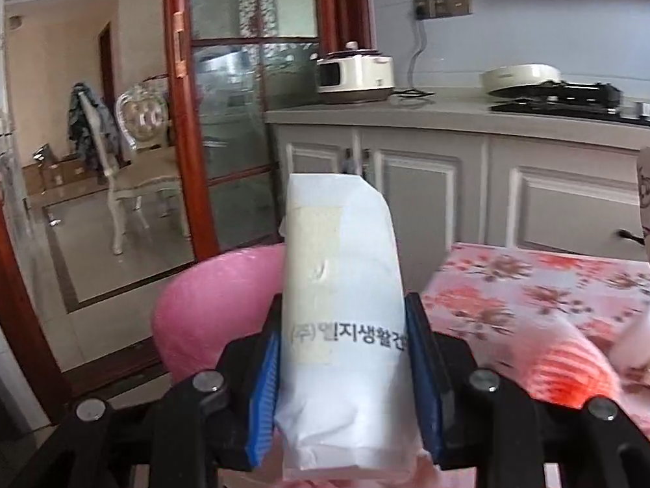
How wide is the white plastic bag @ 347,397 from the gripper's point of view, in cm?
About 3cm across.
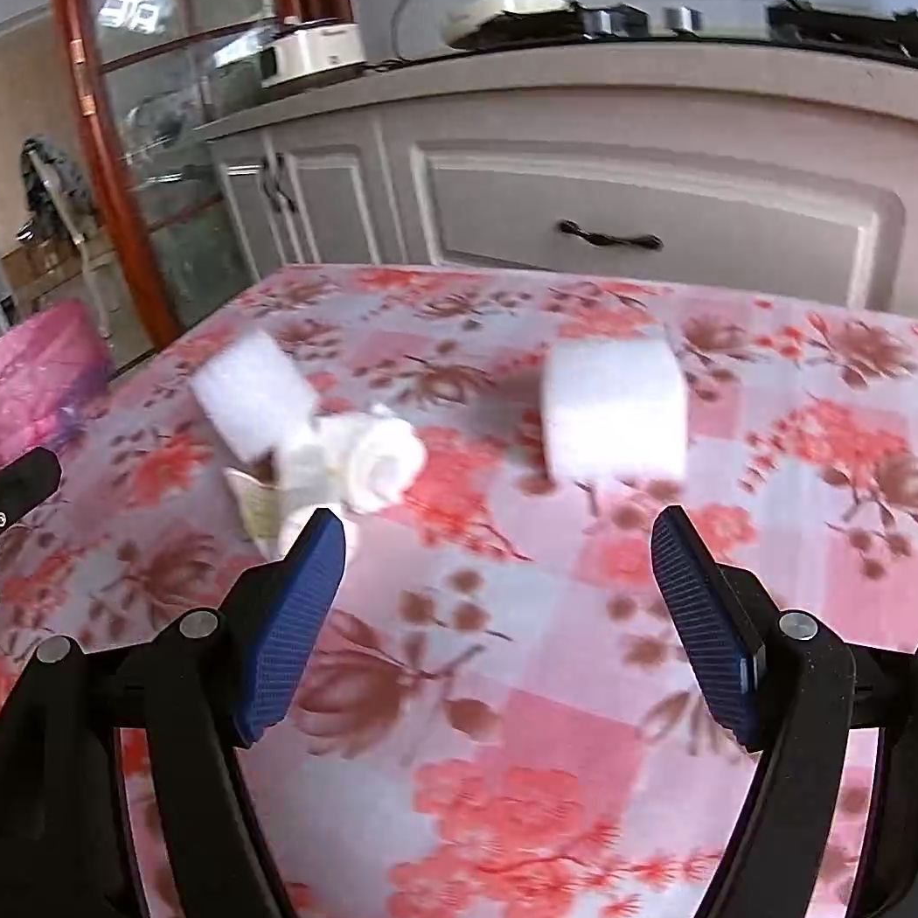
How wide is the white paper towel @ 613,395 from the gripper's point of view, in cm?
About 7cm across.
